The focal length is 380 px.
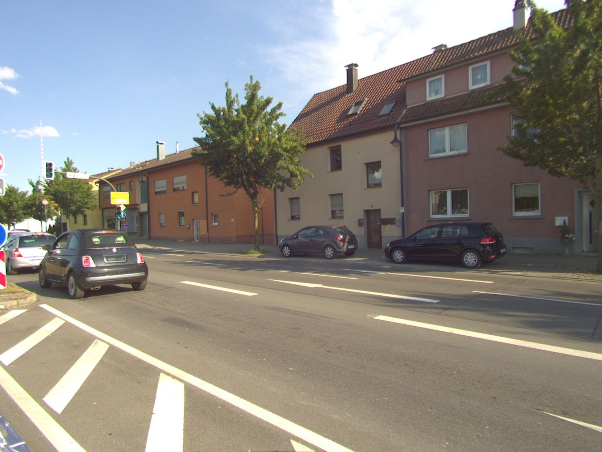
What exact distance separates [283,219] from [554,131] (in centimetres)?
1579

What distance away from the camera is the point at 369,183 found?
66.6ft

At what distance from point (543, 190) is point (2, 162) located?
16.8 m

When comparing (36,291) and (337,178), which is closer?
(36,291)

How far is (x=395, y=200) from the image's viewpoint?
18.7 meters

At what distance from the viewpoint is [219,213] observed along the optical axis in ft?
96.5

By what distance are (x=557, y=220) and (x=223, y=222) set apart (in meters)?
21.5

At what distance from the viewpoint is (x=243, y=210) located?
94.7ft

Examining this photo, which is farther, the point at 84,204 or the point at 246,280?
the point at 84,204

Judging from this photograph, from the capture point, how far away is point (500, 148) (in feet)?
42.3

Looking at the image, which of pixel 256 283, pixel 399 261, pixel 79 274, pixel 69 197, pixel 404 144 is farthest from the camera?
pixel 69 197

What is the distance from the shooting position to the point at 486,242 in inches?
483

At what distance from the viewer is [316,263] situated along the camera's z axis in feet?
51.0

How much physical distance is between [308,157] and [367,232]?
5829mm

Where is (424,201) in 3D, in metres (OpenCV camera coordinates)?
(5.75, -1.10, 17.78)

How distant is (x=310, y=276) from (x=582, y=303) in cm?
648

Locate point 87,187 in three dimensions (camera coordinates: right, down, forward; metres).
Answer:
(-23.51, -4.12, 40.18)

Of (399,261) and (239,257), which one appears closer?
(399,261)

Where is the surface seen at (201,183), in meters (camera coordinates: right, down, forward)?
(-8.37, -3.43, 31.02)

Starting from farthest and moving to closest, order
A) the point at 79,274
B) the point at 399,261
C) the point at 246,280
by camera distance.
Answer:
the point at 399,261, the point at 246,280, the point at 79,274

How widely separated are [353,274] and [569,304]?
5.74m

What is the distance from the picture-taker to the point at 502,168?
611 inches

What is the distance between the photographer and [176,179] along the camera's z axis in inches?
1327
